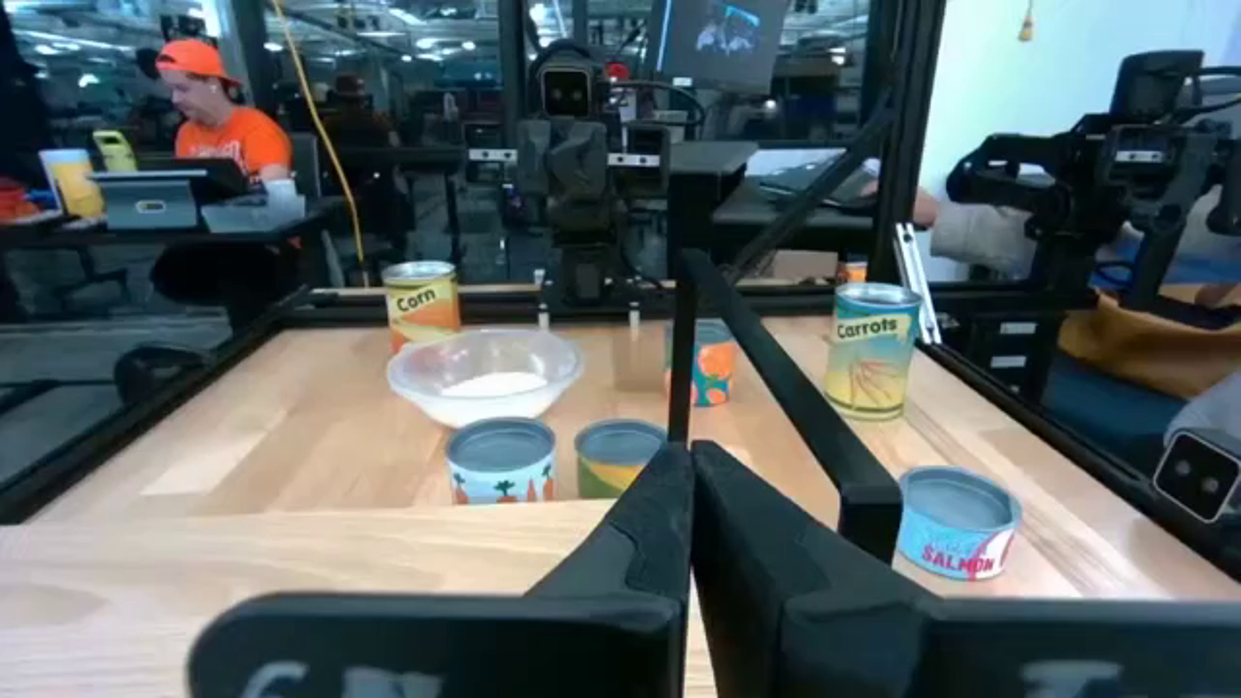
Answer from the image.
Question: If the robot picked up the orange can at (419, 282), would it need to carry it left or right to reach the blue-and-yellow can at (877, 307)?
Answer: right

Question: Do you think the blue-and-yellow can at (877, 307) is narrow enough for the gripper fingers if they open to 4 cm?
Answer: no

